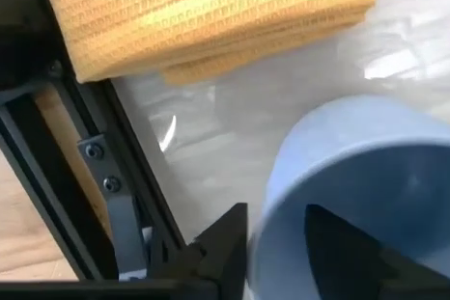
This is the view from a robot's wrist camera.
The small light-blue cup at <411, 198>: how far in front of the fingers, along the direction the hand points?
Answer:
4.1 centimeters
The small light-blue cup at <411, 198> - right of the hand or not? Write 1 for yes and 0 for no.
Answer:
1
